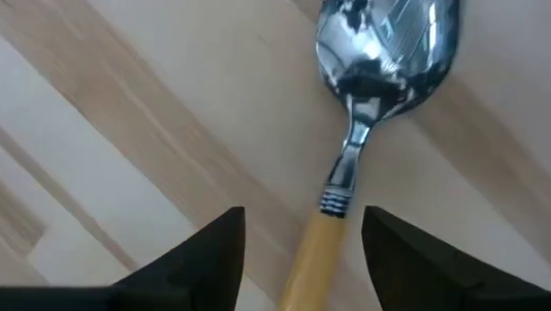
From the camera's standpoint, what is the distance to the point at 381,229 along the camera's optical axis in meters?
0.087

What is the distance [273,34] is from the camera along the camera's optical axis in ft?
0.385

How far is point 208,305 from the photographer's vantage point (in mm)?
67

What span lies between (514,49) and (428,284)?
0.082m

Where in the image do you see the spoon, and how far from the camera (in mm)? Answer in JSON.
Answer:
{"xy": [373, 69], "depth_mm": 102}

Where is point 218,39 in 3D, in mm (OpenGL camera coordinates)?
(-21, 42, -122)

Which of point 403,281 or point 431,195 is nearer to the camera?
point 403,281

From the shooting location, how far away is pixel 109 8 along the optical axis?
5.00 inches

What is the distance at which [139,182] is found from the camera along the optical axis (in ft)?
0.476

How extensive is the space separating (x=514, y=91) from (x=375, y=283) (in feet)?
0.246

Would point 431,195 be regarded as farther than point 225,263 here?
Yes

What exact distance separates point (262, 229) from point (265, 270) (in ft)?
0.063

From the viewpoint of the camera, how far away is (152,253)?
15.4 cm

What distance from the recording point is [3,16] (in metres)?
0.138

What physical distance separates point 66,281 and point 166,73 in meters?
0.125

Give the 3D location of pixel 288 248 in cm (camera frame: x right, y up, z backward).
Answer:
(0.5, -3.9, -13.8)

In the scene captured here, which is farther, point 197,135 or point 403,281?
point 197,135

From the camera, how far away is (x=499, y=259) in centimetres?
12.1
